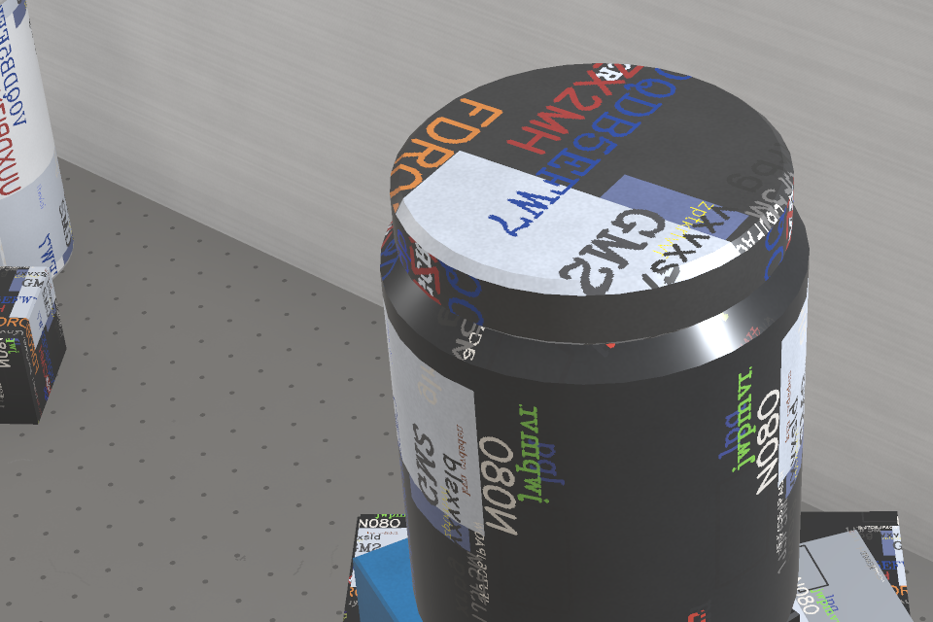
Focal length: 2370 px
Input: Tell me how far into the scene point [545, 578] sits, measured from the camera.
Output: 470 millimeters
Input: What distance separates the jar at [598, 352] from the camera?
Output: 438 millimeters
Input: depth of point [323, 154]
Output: 818 millimeters
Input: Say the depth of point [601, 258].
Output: 435 millimeters
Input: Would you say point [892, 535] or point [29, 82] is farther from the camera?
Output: Point [29, 82]
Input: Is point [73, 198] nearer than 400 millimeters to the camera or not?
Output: No
